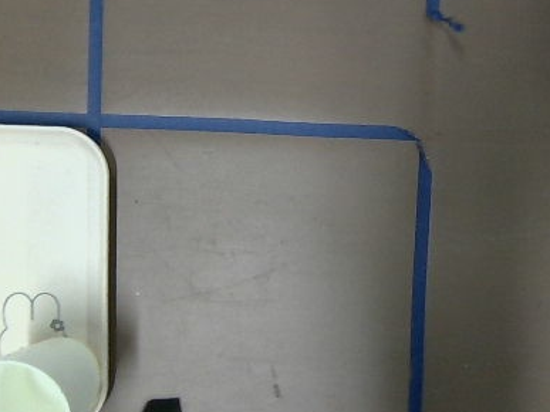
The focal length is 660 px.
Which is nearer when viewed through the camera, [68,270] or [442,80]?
[442,80]

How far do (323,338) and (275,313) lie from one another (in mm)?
39

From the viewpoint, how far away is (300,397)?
487 millimetres

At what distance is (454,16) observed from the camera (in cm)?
43.8

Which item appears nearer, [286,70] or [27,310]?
[286,70]

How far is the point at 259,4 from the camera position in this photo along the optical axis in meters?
0.453

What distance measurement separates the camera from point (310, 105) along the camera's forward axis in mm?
458

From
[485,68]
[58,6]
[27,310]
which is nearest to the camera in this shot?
[485,68]

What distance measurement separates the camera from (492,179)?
1.476 ft

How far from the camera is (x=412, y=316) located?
469 millimetres

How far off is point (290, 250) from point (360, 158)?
0.083 metres

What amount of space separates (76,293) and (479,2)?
1.157 feet

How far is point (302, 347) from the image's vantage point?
482mm

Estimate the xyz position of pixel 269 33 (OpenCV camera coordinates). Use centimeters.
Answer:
(-0.4, -12.0, 45.5)

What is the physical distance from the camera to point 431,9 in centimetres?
43.9

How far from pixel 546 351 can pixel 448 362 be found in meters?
0.071

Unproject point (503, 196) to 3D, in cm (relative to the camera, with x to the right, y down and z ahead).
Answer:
(16.0, -0.6, 45.1)

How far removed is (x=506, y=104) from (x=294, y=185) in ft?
0.519

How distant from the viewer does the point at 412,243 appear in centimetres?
46.2

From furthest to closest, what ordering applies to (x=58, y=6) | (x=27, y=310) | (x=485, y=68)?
(x=27, y=310)
(x=58, y=6)
(x=485, y=68)

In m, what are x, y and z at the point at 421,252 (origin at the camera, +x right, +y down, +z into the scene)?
(0.104, 0.033, 0.462)
